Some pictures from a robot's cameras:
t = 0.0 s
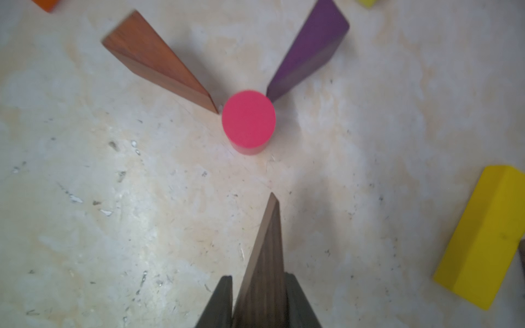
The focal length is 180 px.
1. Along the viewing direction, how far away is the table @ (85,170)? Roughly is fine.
About 13 cm
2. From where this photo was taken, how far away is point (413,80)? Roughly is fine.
About 14 cm
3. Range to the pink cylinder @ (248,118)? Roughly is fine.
About 11 cm
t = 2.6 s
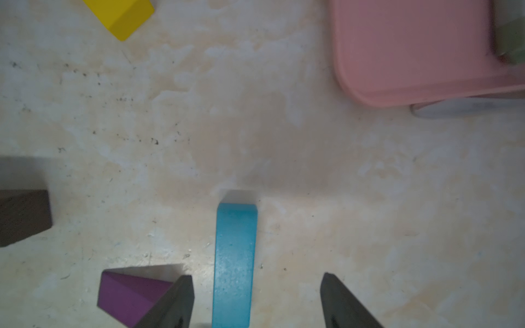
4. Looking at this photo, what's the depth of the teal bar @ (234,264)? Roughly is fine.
About 14 cm
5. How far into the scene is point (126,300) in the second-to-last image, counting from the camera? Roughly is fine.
About 13 cm
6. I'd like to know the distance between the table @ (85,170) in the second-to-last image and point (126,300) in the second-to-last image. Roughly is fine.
About 9 cm
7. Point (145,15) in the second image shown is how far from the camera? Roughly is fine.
About 12 cm
